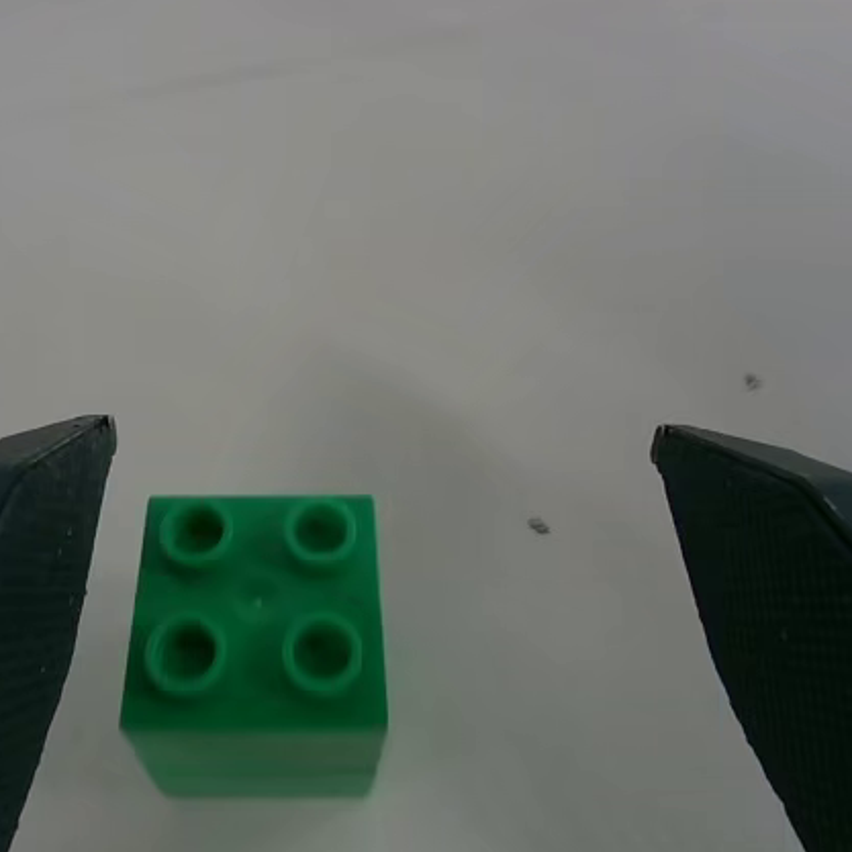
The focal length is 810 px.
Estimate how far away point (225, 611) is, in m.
0.104
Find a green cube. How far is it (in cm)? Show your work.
Pixel: (260, 636)
Edges: (129, 645), (383, 645)
Size in pixels = 383 - 129 = 254 px
True size: about 3.2 cm
Depth = focal length * true size / size in pixels = 810 * 3.2 / 254 = 10.2 cm
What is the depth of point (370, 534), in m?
0.109
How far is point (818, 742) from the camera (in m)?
0.069
